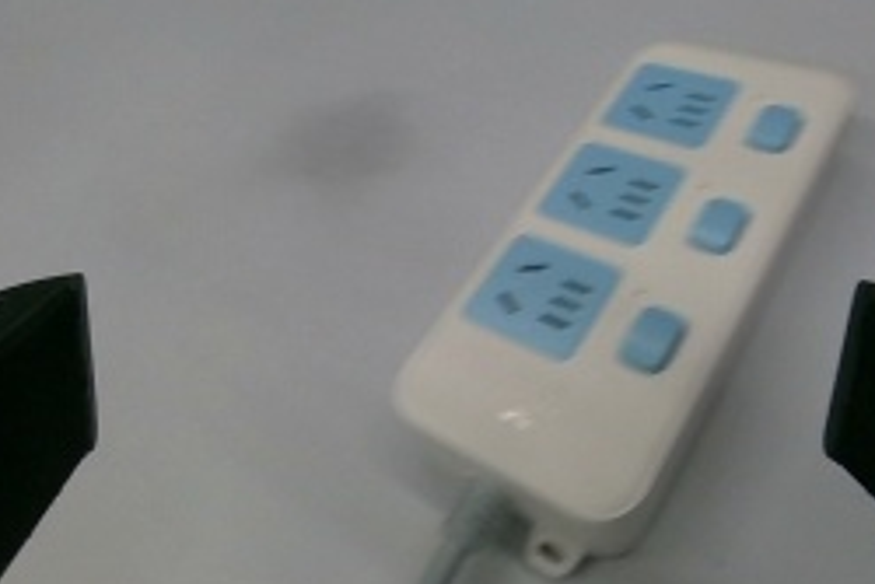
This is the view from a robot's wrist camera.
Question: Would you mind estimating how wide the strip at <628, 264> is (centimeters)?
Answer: roughly 7.1 centimeters

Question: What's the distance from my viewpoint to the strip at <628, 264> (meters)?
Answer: roughly 0.211 meters

